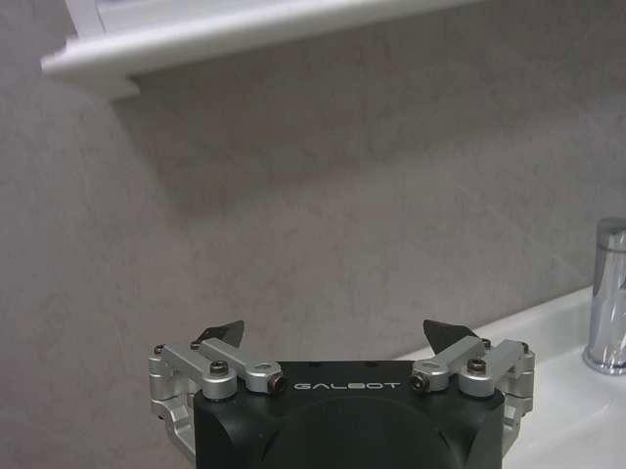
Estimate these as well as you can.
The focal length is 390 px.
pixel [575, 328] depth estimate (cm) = 51
